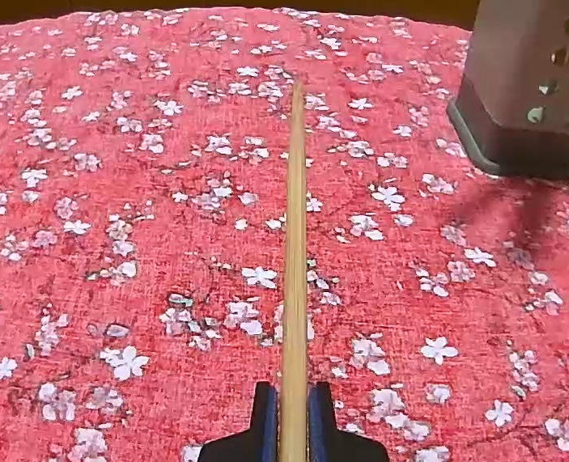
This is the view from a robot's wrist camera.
The surface at 380,404 vs the surface at 566,314, which is nearer the lens? The surface at 380,404.
camera to the surface at 57,245 distance pls
Report lengths in inches. 6.4 inches.
So how far away from us is the surface at 31,163 in this picture (inches)? 7.7 inches.
